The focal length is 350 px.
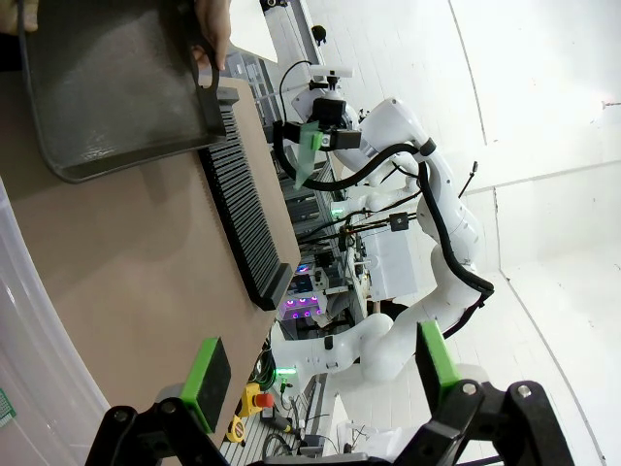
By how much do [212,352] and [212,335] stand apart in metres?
0.459

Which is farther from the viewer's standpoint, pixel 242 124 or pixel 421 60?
pixel 421 60

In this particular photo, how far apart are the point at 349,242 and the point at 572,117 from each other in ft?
12.013

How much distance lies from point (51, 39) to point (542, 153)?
4992 millimetres

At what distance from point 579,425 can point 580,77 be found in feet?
13.571

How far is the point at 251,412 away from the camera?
77.6 cm

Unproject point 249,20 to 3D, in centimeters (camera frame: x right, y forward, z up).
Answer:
(-22.3, 111.3, 80.0)

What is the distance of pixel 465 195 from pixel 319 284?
258.8 centimetres

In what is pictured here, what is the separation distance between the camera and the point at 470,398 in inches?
3.79

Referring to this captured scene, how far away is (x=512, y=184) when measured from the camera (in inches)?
161.53

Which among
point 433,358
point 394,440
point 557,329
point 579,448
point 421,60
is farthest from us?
point 421,60

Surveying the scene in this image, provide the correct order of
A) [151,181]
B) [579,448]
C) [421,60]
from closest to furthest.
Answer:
[151,181] → [579,448] → [421,60]

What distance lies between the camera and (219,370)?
5.34 inches

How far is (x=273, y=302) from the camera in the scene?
75.0 centimetres

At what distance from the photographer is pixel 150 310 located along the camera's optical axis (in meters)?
0.431

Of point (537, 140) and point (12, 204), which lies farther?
point (537, 140)

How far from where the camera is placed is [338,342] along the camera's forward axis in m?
1.011

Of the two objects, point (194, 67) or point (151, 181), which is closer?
point (151, 181)

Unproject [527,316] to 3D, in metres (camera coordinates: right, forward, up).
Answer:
(2.583, 3.566, -0.927)

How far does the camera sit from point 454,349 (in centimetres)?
361.9

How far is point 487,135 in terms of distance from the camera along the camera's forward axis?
392.4cm

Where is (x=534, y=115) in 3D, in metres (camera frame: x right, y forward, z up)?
(2.870, 3.680, 1.576)

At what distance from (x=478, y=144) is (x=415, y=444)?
4608 mm
